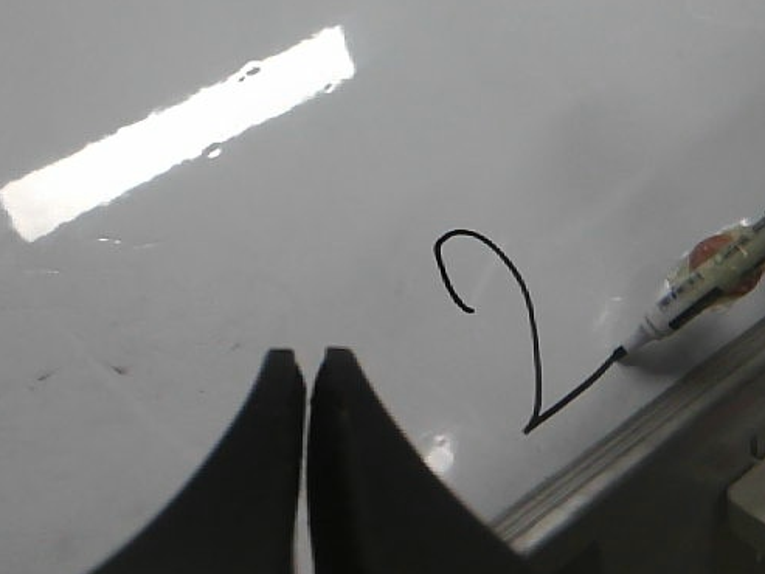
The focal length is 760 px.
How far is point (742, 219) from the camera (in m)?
0.419
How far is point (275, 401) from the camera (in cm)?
9.3
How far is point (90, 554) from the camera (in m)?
0.293
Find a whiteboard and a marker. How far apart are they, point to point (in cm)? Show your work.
Whiteboard: pixel (19, 394), depth ≈ 31.2 cm
Marker: pixel (736, 267), depth ≈ 33.4 cm
Offset across the image ≈ 30.6 cm
Depth offset = 33.4 - 31.2 = 2.2 cm
Distance = sqrt(offset across the image^2 + depth offset^2) = sqrt(30.6^2 + 2.2^2) = 30.7 cm
